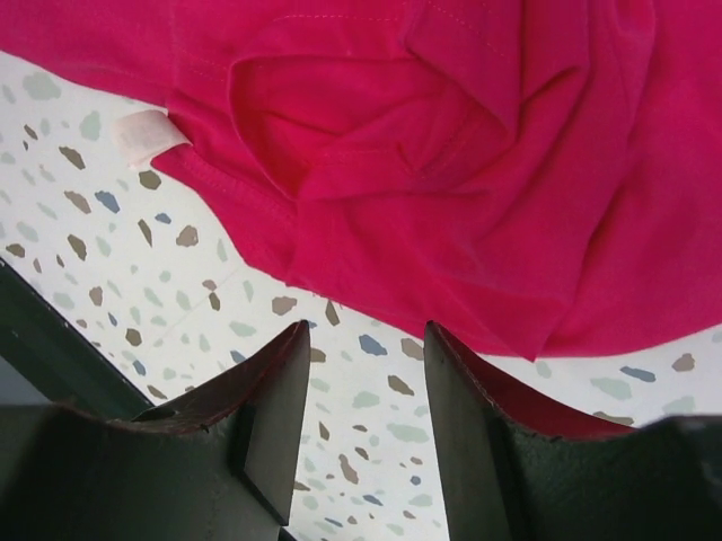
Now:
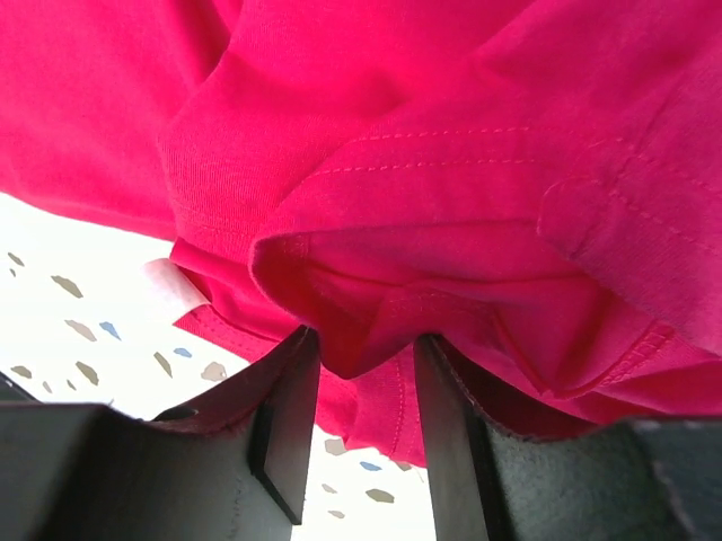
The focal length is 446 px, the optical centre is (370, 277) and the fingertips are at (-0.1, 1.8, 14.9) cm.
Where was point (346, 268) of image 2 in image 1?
[293, 111]
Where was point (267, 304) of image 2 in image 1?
[236, 143]
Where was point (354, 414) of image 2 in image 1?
[294, 252]
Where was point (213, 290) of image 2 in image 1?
[195, 132]
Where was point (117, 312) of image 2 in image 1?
[112, 182]
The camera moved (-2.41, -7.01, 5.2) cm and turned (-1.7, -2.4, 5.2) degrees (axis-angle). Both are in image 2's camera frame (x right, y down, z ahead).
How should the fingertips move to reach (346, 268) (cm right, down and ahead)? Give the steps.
Match in image 1: (293, 111)
Lens distortion: small
Without the rotation = (293, 111) rotated by (1.7, 2.4, -5.2) degrees = (296, 104)
Shift in y = 104 − 268 = -164 px
Pixels from centre = 104 − 277 = -173 px
Depth = (focal length × move down − pixels from centre × move ahead) ÷ shift = (446 × (-7.01) − (-173) × 5.2) ÷ (-164) = (-3126.46 − (-899.6)) ÷ (-164) = -2226.86 ÷ (-164) = 13.6 cm
Right of the camera = (x − centre x) × depth ÷ focal length = (346 − 370) × 13.6 ÷ 446 = -0.7 cm
Down from the camera = (y − centre y) × depth ÷ focal length = (268 − 277) × 13.6 ÷ 446 = -0.3 cm
From the fingertips = (right, down, depth) − fingertips = (-0.7, -0.3, 13.6) − (-0.1, 1.8, 14.9) = (-0.6, -2.1, -1.3) cm
Between the fingers? no
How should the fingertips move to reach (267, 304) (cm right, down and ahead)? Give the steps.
Match in image 1: (236, 143)
Lens distortion: small
Without the rotation = (236, 143) rotated by (1.7, 2.4, -5.2) degrees = (243, 142)
Shift in y = 142 − 304 = -162 px
Pixels from centre = 142 − 277 = -135 px
Depth = (focal length × move down − pixels from centre × move ahead) ÷ shift = (446 × (-7.01) − (-135) × 5.2) ÷ (-162) = (-3126.46 − (-702)) ÷ (-162) = -2424.46 ÷ (-162) = 15.0 cm
Right of the camera = (x − centre x) × depth ÷ focal length = (267 − 370) × 15.0 ÷ 446 = -3.5 cm
Down from the camera = (y − centre y) × depth ÷ focal length = (304 − 277) × 15.0 ÷ 446 = 0.9 cm
From the fingertips = (right, down, depth) − fingertips = (-3.5, 0.9, 15.0) − (-0.1, 1.8, 14.9) = (-3.4, -0.9, 0.1) cm
Between the fingers? maybe
